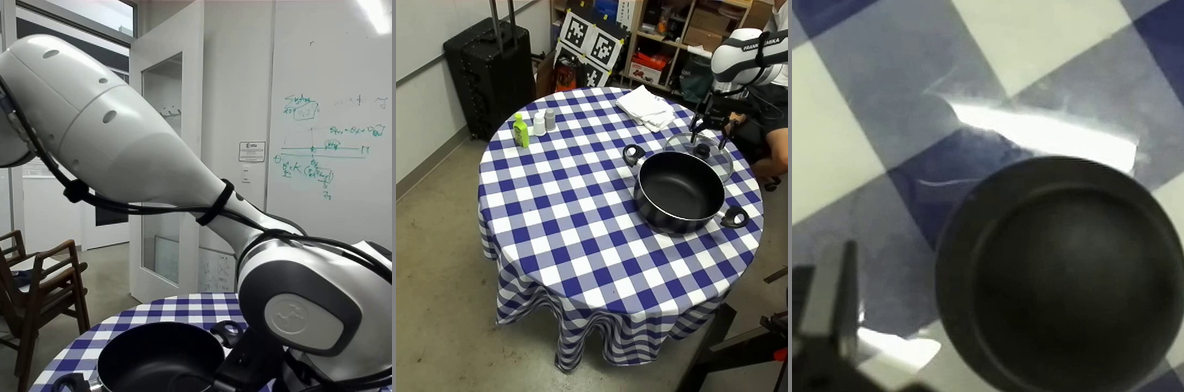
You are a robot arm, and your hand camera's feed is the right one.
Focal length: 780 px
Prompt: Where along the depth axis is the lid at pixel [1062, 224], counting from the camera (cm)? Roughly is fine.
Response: about 17 centimetres

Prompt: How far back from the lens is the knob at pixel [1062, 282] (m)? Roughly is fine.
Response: about 0.17 metres

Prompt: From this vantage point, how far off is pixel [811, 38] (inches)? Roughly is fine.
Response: about 8 inches

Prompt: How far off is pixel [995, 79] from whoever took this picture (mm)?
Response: about 217 millimetres

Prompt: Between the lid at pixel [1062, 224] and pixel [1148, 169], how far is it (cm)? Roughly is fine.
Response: about 6 centimetres

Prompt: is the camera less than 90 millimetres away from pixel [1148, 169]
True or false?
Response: false

